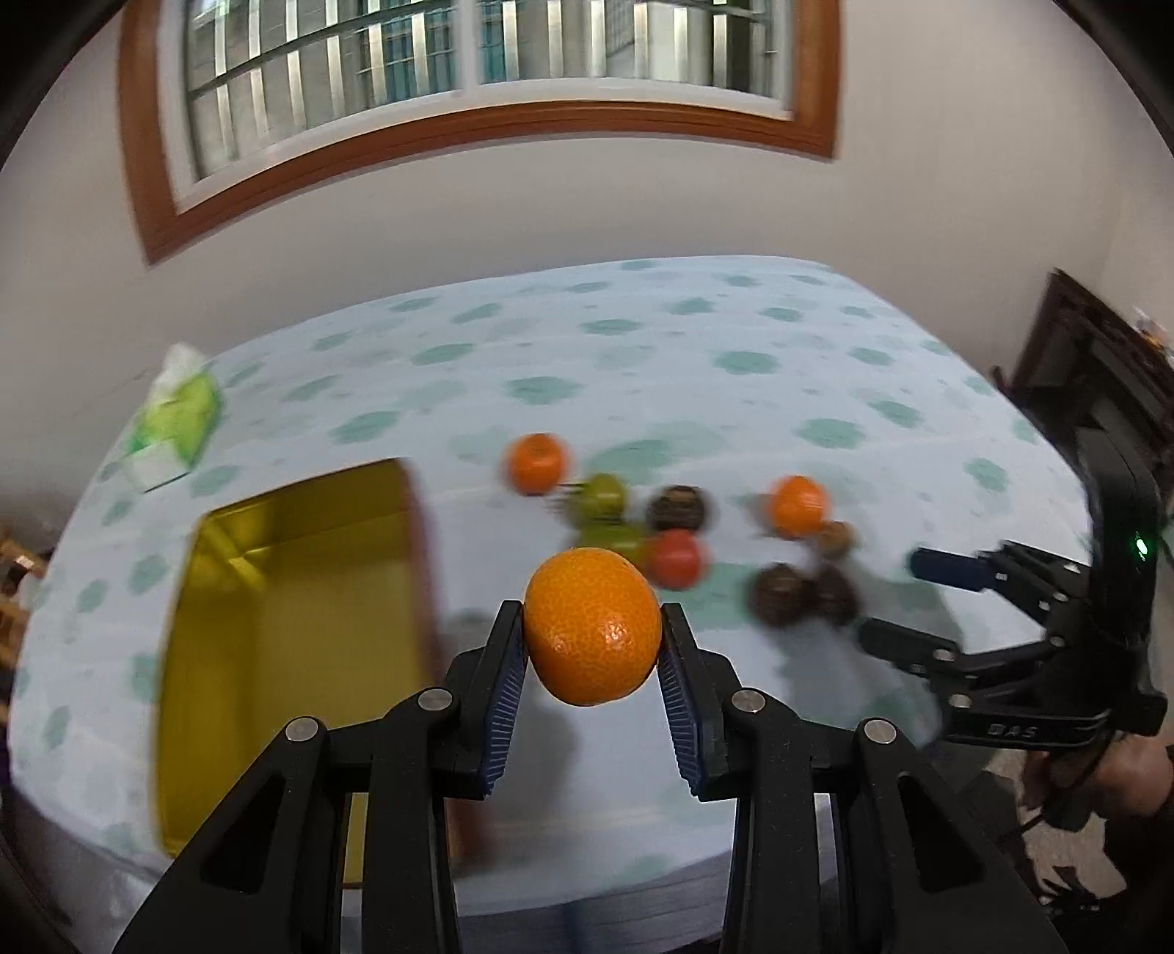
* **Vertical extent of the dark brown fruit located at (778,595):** 0.021 meters
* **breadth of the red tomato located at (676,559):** 0.034 meters
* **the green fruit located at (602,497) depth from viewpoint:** 0.262 meters
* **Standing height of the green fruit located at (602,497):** 0.032 meters
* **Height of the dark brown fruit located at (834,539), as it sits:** 0.021 meters
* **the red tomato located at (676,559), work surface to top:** 0.026 meters
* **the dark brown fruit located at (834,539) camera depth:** 0.248 meters
